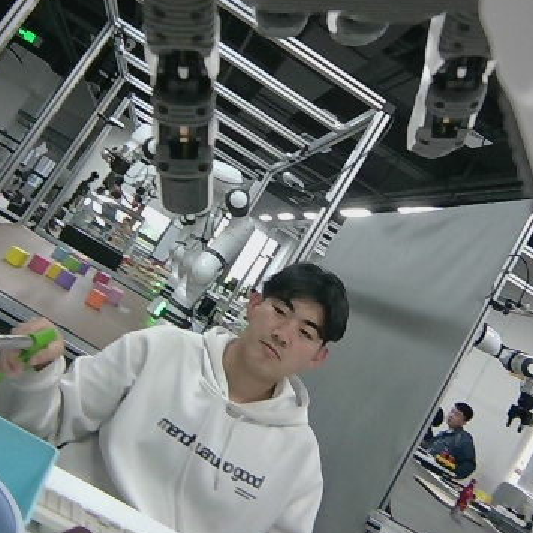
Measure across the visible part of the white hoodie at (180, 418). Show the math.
Physical size ≈ 57.9 cm
Edges: (78, 357), (319, 502)
Size in the image = √((319 − 78)² + (502 − 357)²) = 281 px
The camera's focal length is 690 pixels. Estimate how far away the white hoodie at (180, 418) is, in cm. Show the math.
Distance from the camera = focal length × physical size / size in the image = 690 × 57.9 / 281 = 142.2 cm
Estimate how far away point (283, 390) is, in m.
1.472
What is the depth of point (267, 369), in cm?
140.5
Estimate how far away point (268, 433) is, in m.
1.416
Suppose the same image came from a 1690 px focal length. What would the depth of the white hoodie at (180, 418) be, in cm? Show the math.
Distance from the camera = focal length × physical size / size in the image = 1690 × 57.9 / 281 = 348.2 cm
